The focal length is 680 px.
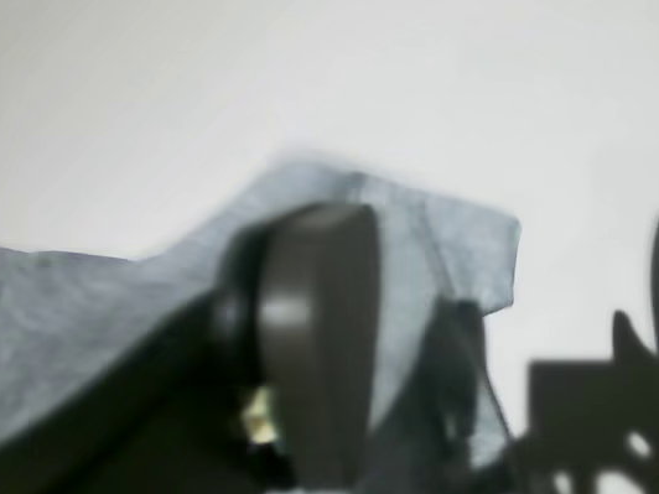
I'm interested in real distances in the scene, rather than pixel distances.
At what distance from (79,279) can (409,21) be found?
15.4 centimetres

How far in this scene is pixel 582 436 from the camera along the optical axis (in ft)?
0.77

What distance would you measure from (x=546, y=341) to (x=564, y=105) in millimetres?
97

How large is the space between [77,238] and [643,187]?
21.0 centimetres

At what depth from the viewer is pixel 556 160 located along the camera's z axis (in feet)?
0.86

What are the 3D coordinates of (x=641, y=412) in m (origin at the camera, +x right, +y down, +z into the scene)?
(0.116, 0.063, 0.234)

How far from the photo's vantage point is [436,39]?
10.85 inches

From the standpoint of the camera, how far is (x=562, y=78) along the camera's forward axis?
26.9cm

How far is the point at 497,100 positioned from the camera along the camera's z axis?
0.27 m

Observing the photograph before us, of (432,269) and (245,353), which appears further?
(432,269)

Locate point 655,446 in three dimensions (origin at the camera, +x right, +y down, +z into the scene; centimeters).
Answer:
(12.0, 7.5, 23.1)

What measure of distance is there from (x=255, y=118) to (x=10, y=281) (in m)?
0.10

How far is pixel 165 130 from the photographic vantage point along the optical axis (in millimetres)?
270

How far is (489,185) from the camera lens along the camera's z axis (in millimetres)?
260

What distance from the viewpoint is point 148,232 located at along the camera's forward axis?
0.26 m

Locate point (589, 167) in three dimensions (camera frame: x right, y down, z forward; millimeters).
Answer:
(103, -33, 260)

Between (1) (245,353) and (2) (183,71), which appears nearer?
(1) (245,353)

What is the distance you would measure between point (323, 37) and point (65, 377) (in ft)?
0.50

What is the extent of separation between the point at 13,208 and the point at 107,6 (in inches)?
3.21

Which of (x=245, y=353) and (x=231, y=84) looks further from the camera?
(x=231, y=84)

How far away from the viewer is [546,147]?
263 mm
